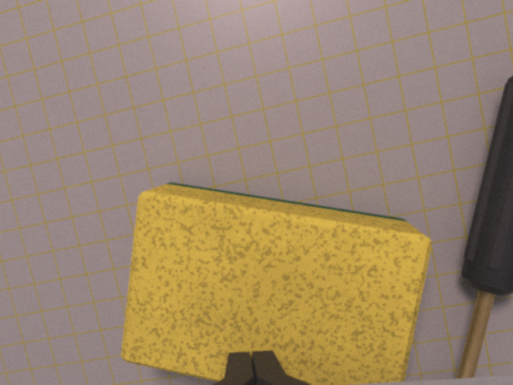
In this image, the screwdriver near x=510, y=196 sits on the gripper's right.
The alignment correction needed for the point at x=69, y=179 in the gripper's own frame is 8 cm to the left and 6 cm up.
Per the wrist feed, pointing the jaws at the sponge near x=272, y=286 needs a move up.
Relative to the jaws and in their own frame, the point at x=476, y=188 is 9 cm to the right, 6 cm up and 2 cm forward.
